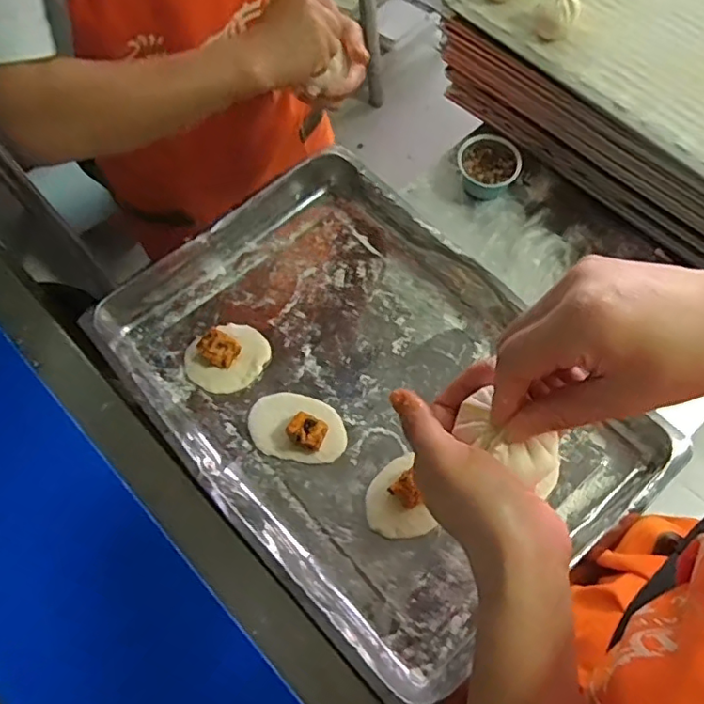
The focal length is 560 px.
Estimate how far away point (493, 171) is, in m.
0.735
